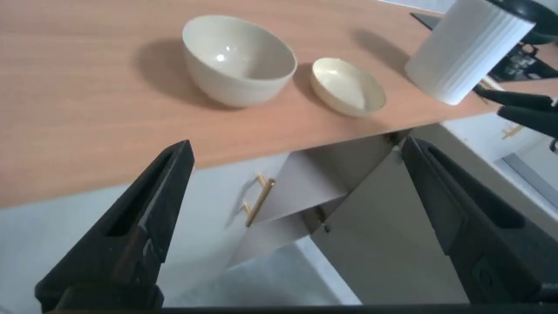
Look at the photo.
As seen in the photo, which lies farther from the camera: the white ribbed container at (466, 48) or the bowl at (239, 59)?
The farther one is the white ribbed container.
camera to point (246, 279) distance pls
In inches, please.
39.3 inches, roughly.
Work out whether point (375, 288) or point (153, 104) is the more distant one.
Looks like point (375, 288).
If I'm looking through this camera, how far away is point (252, 54) in inches?
Roughly 16.4 inches.
Looking at this photo, what's the depth of point (274, 296) in inches?
Estimated at 39.2 inches.
whether point (303, 201) is farther from the viewer than point (248, 110)
Yep.
Could you tell me how far apart the bowl at (239, 59) and point (246, 279) really are in inches?
Somewhere around 32.1 inches.
